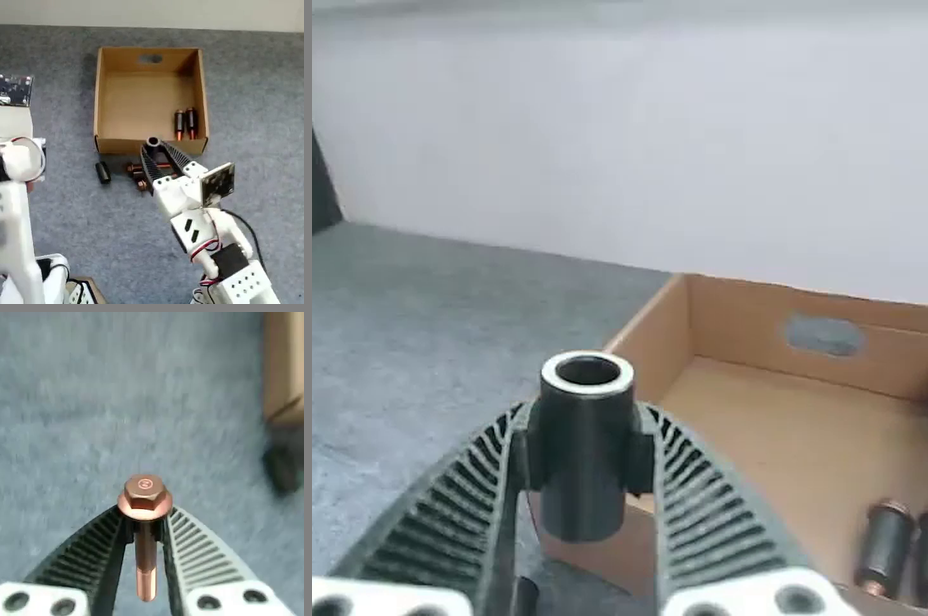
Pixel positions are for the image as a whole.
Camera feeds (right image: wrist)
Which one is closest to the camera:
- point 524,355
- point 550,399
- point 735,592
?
point 735,592

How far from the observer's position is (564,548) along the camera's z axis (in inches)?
10.89

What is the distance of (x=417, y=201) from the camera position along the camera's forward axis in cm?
67.7

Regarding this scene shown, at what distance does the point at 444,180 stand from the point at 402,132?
6.7 centimetres

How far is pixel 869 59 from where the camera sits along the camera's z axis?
375mm

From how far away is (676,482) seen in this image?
0.324 feet

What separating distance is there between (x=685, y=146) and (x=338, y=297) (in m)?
0.368

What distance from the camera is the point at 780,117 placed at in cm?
42.3

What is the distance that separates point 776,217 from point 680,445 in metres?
0.382

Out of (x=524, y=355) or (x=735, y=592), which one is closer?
(x=735, y=592)

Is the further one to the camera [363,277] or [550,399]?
[363,277]

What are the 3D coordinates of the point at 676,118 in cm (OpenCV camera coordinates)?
(4.6, -15.3, 46.6)

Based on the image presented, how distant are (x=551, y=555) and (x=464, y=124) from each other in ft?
1.448

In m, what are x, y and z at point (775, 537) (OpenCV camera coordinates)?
(0.023, 0.034, 0.085)

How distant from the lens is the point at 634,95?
476 mm

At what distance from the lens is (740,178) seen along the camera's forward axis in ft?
1.508

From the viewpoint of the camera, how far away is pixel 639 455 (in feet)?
0.382

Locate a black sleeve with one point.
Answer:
(584, 450)
